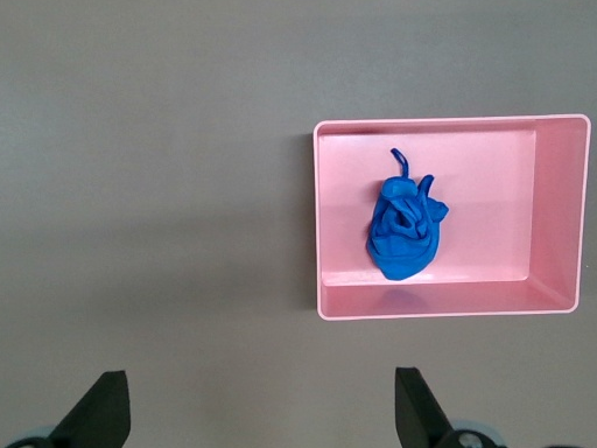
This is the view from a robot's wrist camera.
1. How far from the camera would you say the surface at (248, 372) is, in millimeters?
~681 mm
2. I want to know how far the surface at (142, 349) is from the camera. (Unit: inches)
~26.5 in
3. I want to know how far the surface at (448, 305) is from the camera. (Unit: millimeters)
~592 mm
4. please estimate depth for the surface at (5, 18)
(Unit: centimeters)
~58.5 cm
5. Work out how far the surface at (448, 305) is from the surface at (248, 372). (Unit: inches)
~12.1 in
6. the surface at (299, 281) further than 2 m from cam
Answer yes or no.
no
